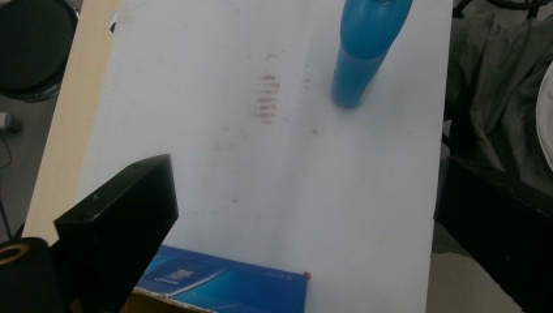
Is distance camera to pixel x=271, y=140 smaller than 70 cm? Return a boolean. true
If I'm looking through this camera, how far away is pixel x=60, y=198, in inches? 17.3 in
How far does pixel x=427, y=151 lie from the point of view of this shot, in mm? 365 mm
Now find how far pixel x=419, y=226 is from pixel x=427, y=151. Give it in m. 0.095 m
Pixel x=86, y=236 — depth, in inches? 2.4 in
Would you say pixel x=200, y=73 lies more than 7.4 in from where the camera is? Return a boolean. true
